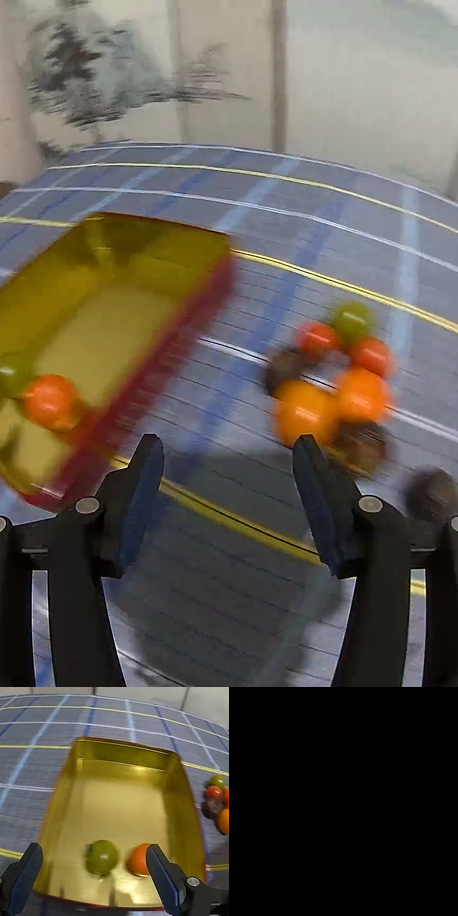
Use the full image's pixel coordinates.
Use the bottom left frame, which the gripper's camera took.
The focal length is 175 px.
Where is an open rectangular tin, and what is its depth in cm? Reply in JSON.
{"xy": [81, 788], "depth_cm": 26.5}
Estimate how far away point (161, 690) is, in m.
0.746
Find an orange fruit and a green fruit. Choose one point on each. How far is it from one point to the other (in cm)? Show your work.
Orange fruit: at (138, 860), depth: about 17.4 cm
Green fruit: at (102, 859), depth: about 17.0 cm
Offset across the image: about 3.9 cm
Depth offset = 17.4 - 17.0 = 0.4 cm
Total distance = sqrt(offset across the image^2 + depth offset^2) = sqrt(3.9^2 + 0.4^2) = 3.9 cm
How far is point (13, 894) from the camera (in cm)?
6.5
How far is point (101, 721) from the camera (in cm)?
41.1
